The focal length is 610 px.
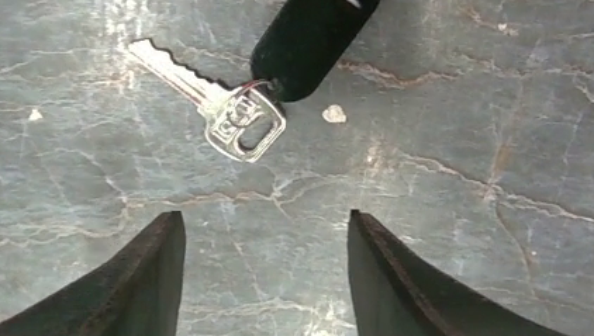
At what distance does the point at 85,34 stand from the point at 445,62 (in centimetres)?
10.9

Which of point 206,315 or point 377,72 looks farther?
point 206,315

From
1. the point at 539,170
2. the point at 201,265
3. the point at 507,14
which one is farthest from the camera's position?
the point at 201,265

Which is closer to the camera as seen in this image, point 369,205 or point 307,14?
point 307,14

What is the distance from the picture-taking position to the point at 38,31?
0.184 m

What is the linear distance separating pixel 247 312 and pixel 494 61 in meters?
0.124

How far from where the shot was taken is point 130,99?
0.192 m

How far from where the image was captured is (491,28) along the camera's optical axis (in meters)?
0.174

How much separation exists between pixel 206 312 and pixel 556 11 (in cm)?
15.6

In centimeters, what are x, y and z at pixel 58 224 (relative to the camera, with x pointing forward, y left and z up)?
(21.6, 8.6, -2.0)

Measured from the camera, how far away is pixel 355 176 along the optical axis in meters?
0.198

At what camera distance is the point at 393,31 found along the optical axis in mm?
177

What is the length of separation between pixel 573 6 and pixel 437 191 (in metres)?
0.068

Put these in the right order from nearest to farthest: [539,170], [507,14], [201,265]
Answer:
[507,14] < [539,170] < [201,265]

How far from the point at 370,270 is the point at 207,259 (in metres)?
0.112

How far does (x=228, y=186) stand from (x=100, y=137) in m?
0.046

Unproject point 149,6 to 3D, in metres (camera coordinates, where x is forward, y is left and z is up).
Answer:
(0.178, 0.044, 0.048)

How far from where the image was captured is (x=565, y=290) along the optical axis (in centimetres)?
21.2

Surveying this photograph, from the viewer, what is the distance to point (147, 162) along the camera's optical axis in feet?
0.661

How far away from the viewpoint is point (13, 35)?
0.185 metres

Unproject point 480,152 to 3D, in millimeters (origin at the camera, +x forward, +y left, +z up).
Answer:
(192, -57, 5)

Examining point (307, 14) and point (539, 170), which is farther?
point (539, 170)

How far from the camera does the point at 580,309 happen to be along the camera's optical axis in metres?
0.215
